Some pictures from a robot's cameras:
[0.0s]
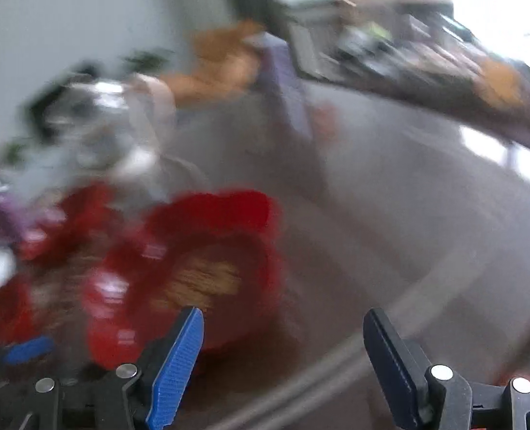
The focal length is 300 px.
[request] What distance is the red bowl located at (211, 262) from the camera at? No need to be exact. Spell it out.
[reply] Twenty-six centimetres
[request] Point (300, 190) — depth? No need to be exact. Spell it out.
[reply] Thirty-two centimetres
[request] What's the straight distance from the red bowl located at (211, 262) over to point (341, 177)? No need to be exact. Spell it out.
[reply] Sixteen centimetres
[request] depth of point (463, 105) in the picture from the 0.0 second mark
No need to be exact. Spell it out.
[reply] Fifty centimetres
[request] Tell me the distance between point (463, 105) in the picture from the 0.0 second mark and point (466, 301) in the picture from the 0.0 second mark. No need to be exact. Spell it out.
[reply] Fifty-three centimetres
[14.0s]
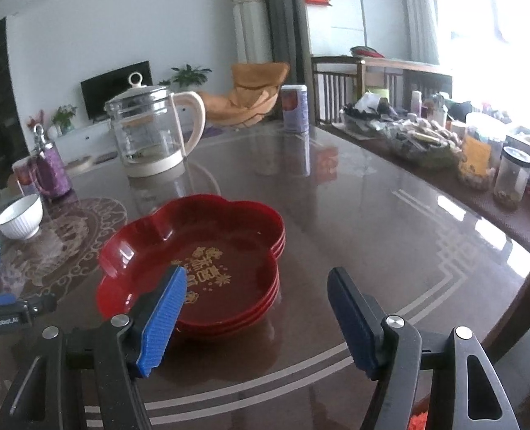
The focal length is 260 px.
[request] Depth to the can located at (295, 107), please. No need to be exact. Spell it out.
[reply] Fifty-nine centimetres
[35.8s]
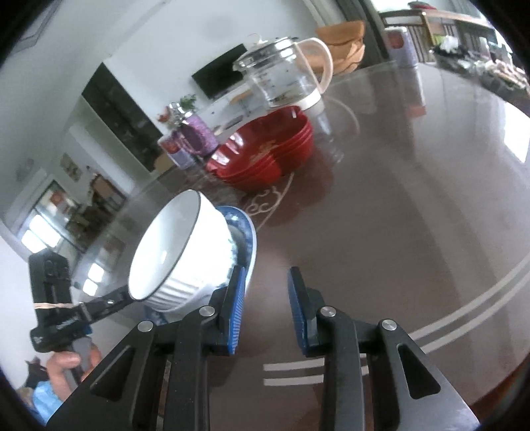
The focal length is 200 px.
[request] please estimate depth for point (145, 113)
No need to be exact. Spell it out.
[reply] Two hundred sixty-one centimetres
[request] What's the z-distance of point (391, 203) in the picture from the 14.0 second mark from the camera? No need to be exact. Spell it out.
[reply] Thirty-four centimetres
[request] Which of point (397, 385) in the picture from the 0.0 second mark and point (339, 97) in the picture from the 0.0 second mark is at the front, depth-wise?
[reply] Point (397, 385) in the picture from the 0.0 second mark
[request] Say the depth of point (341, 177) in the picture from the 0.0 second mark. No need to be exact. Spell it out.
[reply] Thirty-two centimetres
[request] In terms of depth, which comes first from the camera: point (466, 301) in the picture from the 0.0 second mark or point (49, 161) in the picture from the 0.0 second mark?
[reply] Point (466, 301) in the picture from the 0.0 second mark
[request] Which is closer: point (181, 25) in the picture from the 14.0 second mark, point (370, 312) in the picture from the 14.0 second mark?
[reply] Point (370, 312) in the picture from the 14.0 second mark
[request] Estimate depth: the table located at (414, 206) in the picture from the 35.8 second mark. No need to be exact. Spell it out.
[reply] Fifteen centimetres
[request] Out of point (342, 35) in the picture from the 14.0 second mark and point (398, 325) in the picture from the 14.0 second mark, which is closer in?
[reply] Point (398, 325) in the picture from the 14.0 second mark
